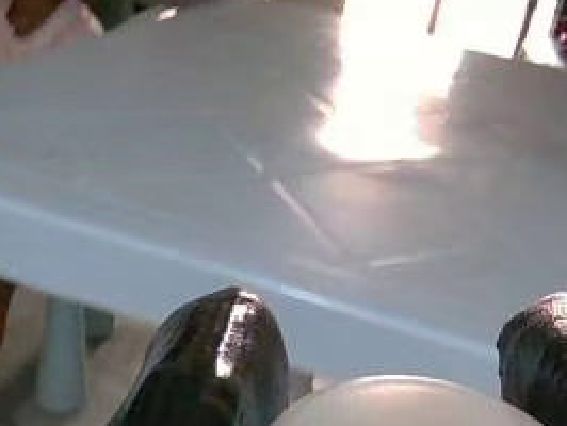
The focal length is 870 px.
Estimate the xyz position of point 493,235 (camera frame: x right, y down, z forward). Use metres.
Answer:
(0.117, 0.013, 0.477)

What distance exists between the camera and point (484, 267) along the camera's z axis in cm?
43.0

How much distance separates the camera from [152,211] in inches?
16.61

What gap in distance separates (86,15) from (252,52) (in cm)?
61.3

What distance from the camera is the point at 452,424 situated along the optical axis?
0.073 meters

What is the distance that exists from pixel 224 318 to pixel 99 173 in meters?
0.382

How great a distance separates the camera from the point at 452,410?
0.074 m

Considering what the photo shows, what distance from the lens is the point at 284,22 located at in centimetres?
96.3

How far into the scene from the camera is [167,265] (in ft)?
1.251

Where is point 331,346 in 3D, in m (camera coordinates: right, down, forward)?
(0.020, 0.057, 0.364)

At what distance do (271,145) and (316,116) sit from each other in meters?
0.099

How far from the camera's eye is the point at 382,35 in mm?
995

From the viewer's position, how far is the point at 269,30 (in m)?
0.898

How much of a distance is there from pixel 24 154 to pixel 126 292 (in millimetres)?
120

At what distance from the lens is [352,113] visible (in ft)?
2.181

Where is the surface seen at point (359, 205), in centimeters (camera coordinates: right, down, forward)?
(4.2, -0.4, 48.2)
